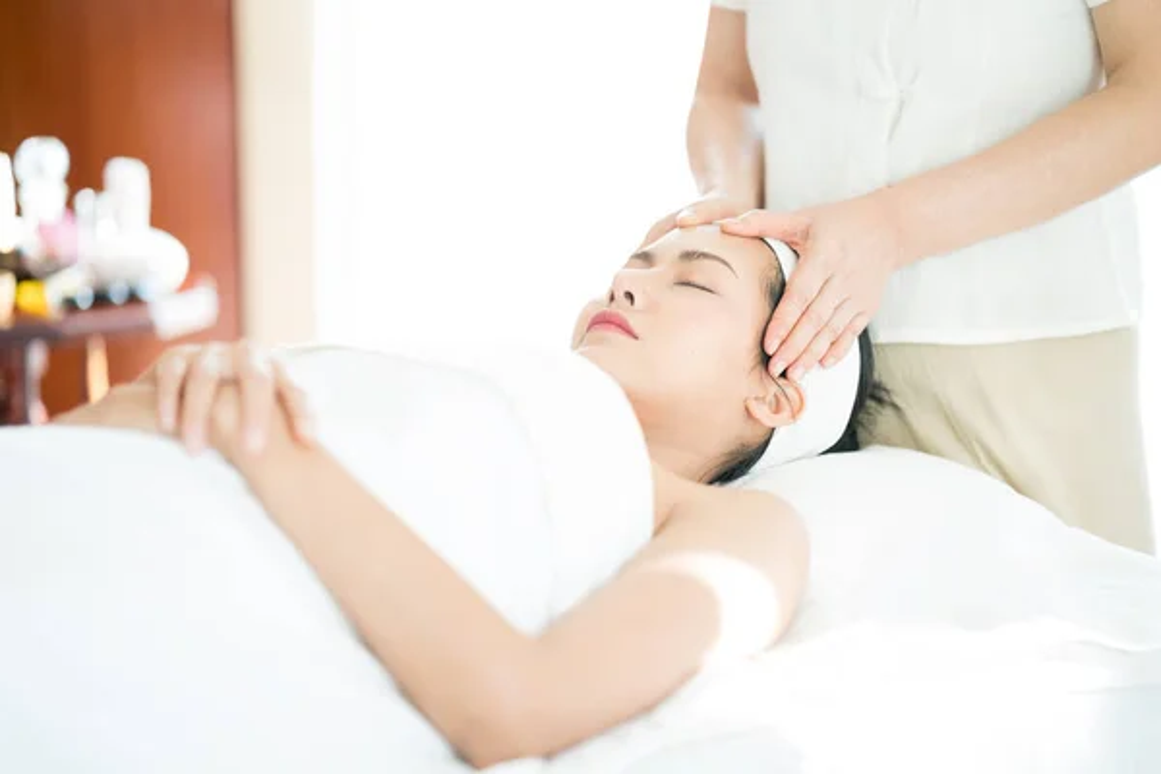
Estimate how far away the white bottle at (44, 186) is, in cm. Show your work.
Endpoints: (35, 136), (35, 226)
Actual size: about 25.0 cm
Size in the image = 226 - 136 = 90 px
Focal length: about 1190 px
Depth = focal length * actual size / size in the image = 1190 * 25.0 / 90 = 330.6 cm
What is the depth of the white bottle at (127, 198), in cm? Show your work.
Endpoints: (127, 156), (127, 232)
Actual size: about 20.9 cm
Size in the image = 232 - 156 = 76 px
Depth = focal length * actual size / size in the image = 1190 * 20.9 / 76 = 327.2 cm
